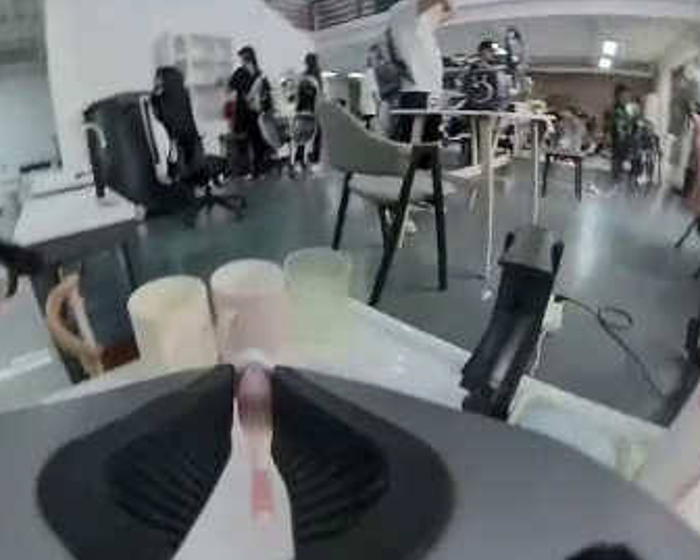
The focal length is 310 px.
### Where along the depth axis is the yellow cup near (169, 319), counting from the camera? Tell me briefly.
It's 0.27 m away.

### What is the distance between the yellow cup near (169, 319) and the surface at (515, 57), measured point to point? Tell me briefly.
About 2.01 m, straight-line.

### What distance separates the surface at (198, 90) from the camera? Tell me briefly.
That's 3.23 m.

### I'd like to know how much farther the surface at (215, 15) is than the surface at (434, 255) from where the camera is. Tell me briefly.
My estimate is 1.25 m.

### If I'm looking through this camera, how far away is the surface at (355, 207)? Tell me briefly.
Close to 2.60 m.

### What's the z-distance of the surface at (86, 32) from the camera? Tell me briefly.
Approximately 1.86 m.

